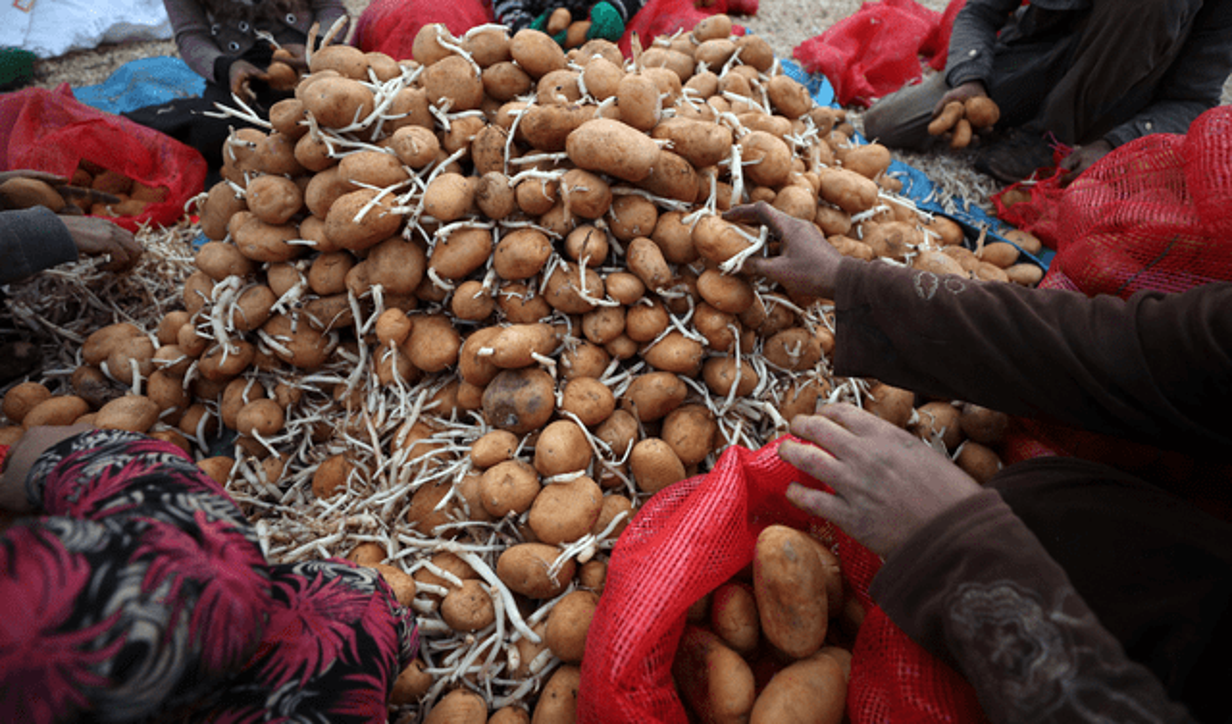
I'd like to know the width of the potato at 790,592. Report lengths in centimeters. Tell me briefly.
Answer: Just about 5.7 cm.
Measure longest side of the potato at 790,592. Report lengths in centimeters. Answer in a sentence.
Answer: I make the potato at 790,592 about 11.0 cm.
